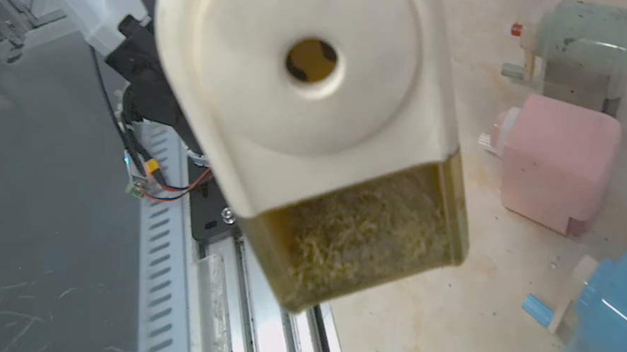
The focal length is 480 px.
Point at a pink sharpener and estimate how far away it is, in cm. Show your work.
Position in the image: (552, 140)
Endpoints: (528, 217), (561, 101)
Span in pixels = √((561 − 528)² + (217 − 101)²) = 121 px
True span ≈ 8.1 cm
Depth = focal length × true span ÷ span in pixels = 480 × 8.1 ÷ 121 = 32.1 cm
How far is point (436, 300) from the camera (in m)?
0.330
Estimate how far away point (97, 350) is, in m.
0.353
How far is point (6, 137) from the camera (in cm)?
50.4
